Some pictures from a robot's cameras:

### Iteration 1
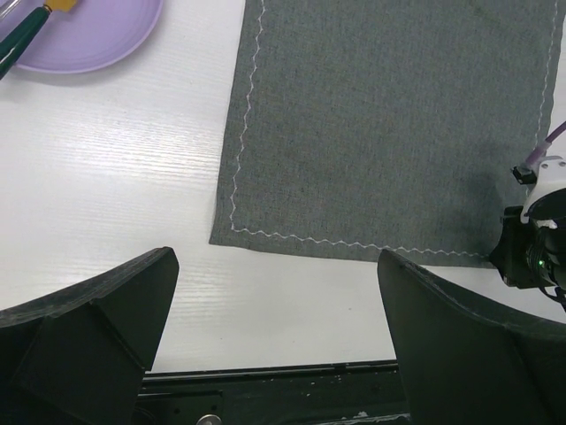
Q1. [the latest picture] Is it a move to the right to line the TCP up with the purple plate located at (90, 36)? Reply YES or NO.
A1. NO


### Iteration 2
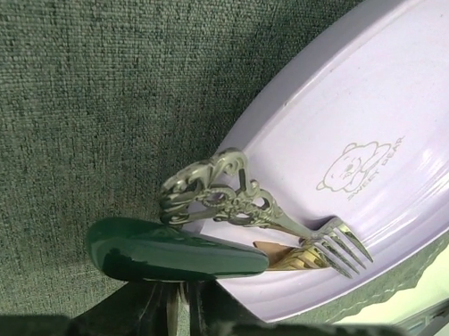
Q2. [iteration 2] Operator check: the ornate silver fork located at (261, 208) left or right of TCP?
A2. Right


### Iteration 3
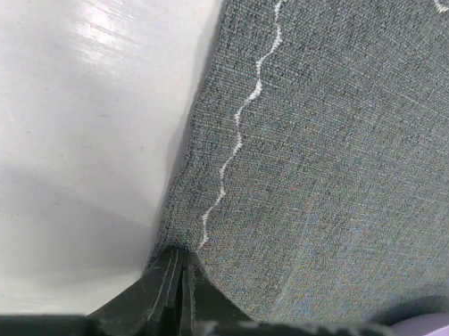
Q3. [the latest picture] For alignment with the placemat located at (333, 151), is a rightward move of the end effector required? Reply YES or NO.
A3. YES


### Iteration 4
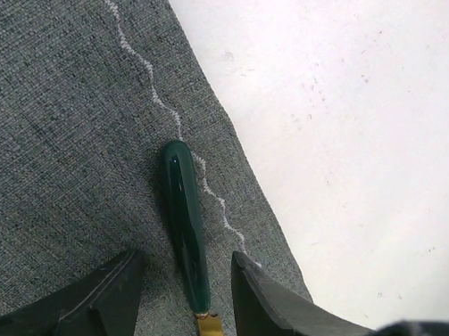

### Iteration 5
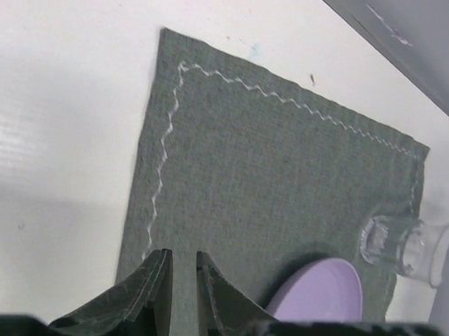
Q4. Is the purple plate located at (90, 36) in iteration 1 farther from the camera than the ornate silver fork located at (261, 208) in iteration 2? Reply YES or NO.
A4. YES

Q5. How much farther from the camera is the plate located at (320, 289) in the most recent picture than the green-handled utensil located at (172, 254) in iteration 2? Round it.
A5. 32cm

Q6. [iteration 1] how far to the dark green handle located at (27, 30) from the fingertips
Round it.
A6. 31cm

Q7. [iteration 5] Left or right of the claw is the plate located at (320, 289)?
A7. Right

